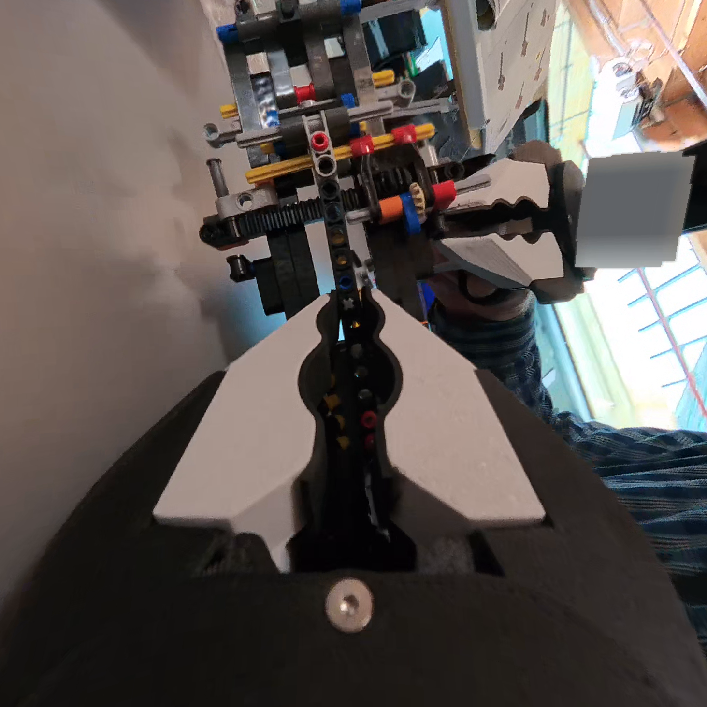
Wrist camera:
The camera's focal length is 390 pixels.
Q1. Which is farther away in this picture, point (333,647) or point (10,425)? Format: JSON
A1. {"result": "point (10,425)"}

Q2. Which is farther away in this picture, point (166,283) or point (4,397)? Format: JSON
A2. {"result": "point (166,283)"}

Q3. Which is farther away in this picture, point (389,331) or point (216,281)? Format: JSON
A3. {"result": "point (216,281)"}

